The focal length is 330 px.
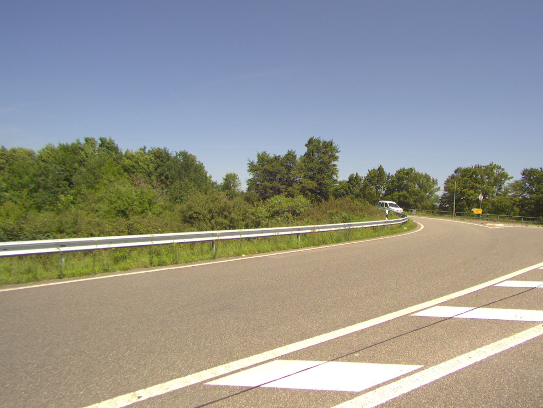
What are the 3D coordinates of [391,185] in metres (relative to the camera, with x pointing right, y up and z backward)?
(23.42, 3.48, -64.25)

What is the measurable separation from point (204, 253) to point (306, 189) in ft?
107

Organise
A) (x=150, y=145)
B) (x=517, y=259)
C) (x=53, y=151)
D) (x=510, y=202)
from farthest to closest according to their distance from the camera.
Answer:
(x=150, y=145) → (x=53, y=151) → (x=510, y=202) → (x=517, y=259)

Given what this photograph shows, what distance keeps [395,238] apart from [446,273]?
24.2 ft

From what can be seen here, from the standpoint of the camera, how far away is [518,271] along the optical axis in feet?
24.0

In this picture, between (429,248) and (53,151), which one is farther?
(53,151)

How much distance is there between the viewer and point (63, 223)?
36.2 ft

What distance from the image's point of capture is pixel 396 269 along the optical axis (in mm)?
7554

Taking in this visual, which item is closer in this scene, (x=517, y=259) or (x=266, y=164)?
(x=517, y=259)

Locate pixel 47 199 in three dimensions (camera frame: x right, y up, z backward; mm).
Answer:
(-28856, 583, -44675)

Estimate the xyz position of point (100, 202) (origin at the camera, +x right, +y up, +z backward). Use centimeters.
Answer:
(-1625, 13, -3276)

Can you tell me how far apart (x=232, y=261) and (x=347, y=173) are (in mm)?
71864

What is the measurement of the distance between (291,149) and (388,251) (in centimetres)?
3516

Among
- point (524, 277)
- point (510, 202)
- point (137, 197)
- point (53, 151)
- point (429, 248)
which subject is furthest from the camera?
point (53, 151)

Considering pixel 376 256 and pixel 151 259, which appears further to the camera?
pixel 376 256

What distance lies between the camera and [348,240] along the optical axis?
44.4 feet

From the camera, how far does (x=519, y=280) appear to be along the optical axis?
21.2 feet

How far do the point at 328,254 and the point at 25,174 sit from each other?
4700 cm

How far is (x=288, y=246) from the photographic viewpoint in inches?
472

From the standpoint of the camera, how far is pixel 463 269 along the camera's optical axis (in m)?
7.57

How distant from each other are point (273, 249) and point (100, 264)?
16.9 feet

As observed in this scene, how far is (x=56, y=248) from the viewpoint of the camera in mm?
7196

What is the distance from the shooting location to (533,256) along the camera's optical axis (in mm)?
9402
